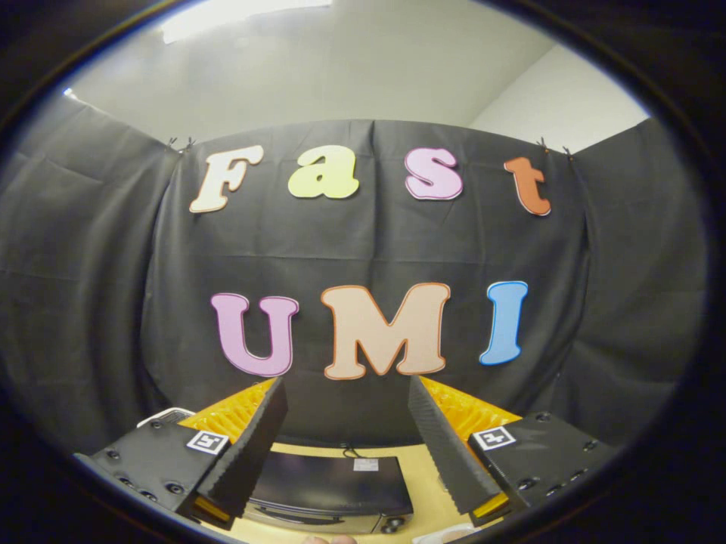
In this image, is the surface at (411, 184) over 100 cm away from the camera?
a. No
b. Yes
a.

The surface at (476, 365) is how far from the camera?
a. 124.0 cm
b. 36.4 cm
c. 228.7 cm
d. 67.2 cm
d.

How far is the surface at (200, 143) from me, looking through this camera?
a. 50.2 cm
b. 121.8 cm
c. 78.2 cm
c.

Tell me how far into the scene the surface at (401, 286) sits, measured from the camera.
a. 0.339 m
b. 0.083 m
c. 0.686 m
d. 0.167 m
c.

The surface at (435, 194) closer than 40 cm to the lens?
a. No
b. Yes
a.

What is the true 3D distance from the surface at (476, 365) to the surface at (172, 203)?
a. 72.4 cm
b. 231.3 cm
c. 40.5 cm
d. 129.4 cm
d.

